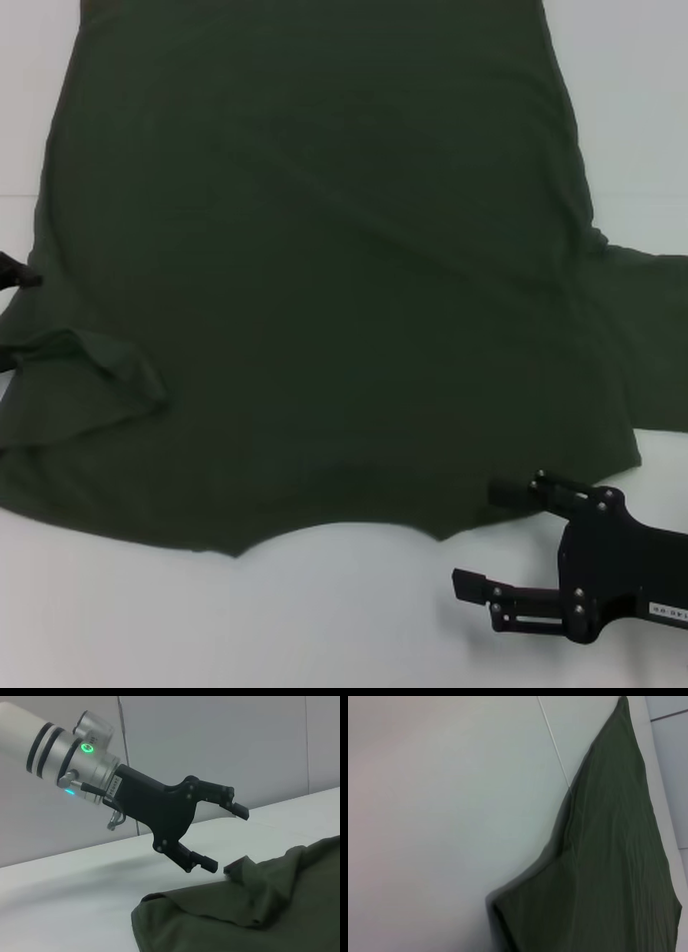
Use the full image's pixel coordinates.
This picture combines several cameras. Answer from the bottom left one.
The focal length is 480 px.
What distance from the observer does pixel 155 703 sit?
82.4 cm

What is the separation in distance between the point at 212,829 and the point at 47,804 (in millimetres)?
281

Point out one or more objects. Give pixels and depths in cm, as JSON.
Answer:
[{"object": "pale panelled wall", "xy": [218, 724], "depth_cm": 88.4}]

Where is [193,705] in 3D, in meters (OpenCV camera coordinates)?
(0.041, -0.209, 0.855)

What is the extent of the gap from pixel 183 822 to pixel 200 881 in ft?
0.346

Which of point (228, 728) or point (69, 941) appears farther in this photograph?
point (228, 728)

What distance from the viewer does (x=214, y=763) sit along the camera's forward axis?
2.945ft

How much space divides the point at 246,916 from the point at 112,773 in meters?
0.204

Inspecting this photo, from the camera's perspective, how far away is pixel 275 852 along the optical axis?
0.664 m

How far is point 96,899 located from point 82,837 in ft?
0.813

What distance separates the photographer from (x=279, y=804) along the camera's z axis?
3.111 feet

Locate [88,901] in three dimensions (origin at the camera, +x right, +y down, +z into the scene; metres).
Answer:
(-0.099, 0.094, 0.575)

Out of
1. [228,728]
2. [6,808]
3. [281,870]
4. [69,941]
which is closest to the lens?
[69,941]

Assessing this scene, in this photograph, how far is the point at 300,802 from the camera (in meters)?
0.937

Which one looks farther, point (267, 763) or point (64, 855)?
point (267, 763)

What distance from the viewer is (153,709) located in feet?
2.705

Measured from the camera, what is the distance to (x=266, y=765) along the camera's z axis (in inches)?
37.32

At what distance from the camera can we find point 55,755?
1.650ft
